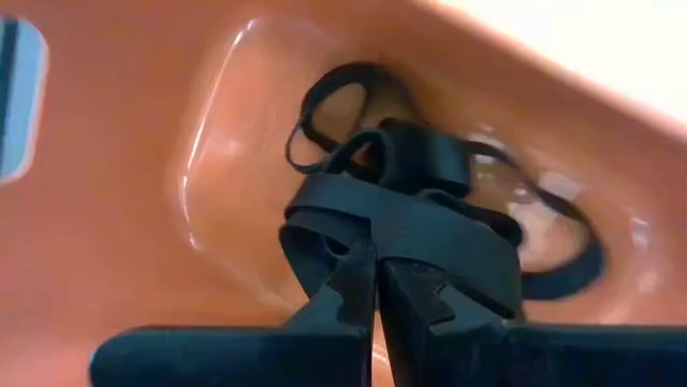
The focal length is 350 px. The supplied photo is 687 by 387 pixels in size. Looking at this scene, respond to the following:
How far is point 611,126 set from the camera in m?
0.15

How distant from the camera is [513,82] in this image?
0.15m

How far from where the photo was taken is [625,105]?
146 millimetres

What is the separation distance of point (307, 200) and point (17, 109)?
0.340 feet

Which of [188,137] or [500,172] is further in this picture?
[188,137]

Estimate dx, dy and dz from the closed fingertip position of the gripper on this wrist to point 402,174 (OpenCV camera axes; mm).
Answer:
(12, -28, 28)

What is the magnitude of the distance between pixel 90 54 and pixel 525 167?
18.4 cm

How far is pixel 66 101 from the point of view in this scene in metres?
0.13

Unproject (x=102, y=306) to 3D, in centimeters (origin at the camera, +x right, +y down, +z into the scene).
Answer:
(-11.0, 5.0, 15.6)

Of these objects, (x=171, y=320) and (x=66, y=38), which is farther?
(x=171, y=320)

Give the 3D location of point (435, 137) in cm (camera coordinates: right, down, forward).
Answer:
(3.8, -2.5, 14.7)

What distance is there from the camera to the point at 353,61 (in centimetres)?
16.7

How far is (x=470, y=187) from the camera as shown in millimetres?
144

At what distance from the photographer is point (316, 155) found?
18.3 cm

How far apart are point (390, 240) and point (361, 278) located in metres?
0.03

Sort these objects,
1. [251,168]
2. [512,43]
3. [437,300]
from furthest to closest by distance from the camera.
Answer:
[251,168] → [512,43] → [437,300]

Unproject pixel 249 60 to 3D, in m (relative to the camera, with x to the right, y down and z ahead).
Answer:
(-0.050, -0.070, 0.180)

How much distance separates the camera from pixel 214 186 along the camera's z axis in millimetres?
205

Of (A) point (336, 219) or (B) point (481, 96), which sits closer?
(A) point (336, 219)

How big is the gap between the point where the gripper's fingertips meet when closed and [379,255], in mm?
16

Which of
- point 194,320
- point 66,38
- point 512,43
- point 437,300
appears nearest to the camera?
point 437,300

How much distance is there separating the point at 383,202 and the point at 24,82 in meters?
0.13

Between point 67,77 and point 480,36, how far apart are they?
0.539ft

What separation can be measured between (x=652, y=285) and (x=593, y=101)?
9.1 centimetres

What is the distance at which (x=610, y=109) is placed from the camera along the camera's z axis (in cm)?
14.8

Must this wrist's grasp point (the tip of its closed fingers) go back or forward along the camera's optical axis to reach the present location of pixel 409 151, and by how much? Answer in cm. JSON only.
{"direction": "forward", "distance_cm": 3.3}

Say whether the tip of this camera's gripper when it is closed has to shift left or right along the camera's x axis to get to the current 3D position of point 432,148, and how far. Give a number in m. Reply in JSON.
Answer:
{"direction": "right", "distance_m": 0.026}
